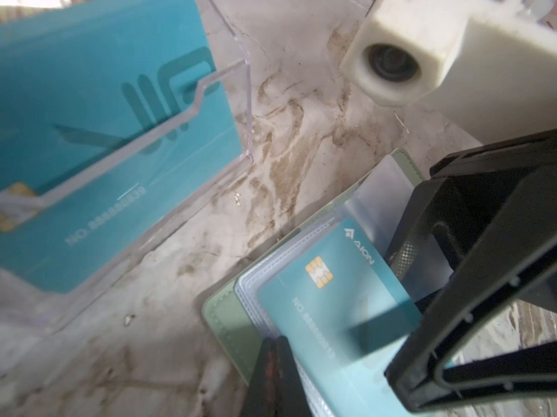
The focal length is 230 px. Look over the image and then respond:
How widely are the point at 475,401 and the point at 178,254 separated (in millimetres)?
114

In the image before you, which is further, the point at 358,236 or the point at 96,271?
the point at 358,236

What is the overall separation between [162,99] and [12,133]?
38 millimetres

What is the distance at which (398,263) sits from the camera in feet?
0.35

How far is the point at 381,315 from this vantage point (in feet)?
0.33

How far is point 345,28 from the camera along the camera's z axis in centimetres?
19.7

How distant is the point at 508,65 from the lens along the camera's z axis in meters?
0.08

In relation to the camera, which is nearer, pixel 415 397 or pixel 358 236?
pixel 415 397

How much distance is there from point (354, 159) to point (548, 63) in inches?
3.43

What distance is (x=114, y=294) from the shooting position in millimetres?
86

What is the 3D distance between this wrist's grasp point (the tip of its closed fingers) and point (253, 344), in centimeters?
0.9

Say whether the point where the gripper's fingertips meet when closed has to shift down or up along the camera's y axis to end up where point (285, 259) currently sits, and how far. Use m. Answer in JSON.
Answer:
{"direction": "up", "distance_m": 0.034}

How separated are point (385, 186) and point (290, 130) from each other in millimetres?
65

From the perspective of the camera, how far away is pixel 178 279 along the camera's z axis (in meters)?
0.10

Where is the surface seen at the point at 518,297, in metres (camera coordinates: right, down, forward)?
(0.067, 0.023, 0.066)

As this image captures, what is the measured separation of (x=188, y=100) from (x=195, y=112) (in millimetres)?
12

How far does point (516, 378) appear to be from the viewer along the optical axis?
0.231 feet

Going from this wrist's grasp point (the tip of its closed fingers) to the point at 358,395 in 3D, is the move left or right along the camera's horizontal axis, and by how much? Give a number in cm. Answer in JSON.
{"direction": "right", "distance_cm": 3.4}

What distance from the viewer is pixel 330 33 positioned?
18.7 cm

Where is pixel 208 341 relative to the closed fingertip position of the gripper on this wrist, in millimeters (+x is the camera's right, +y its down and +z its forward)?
(-26, -5, 0)

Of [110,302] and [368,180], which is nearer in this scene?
[110,302]

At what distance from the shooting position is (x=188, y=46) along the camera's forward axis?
0.08 metres

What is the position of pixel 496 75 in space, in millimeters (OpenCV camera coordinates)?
(72, -41, 81)

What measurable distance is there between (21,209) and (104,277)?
0.113ft

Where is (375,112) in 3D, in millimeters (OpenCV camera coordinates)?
(71, -65, 177)
